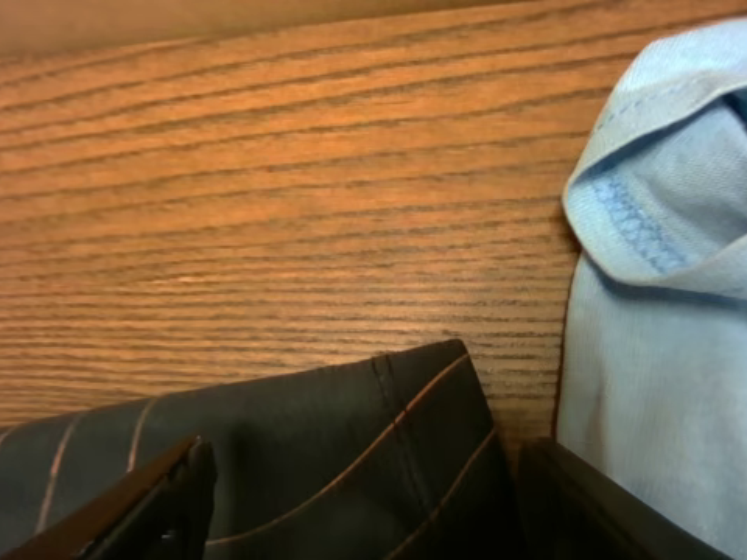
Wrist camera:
Centering the claw on the light blue garment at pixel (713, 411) means moving it 6 cm right and 1 cm up.
The camera's distance to the light blue garment comes out to 9 cm.
